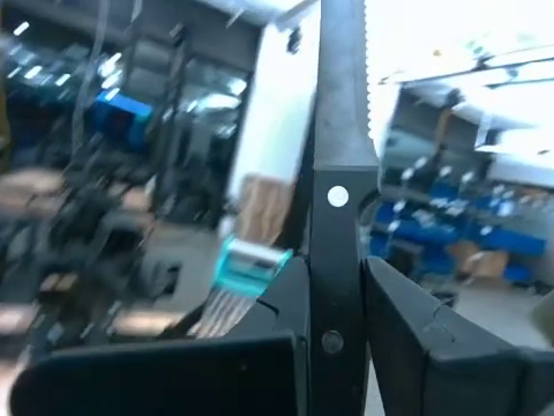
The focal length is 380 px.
Find the depth of pixel (270, 316). Answer in feet. approx. 0.2 ft
how far away is pixel (245, 135) from the camera in this shot
Answer in feet. approx. 15.5 ft
Relative to the camera, is pixel (47, 47) farther off than pixel (323, 384)? Write 1 for yes and 0 for no. 1
If you stretched a string from pixel (113, 32) straight to pixel (541, 190), how long would it be (feet)? approx. 18.4 ft
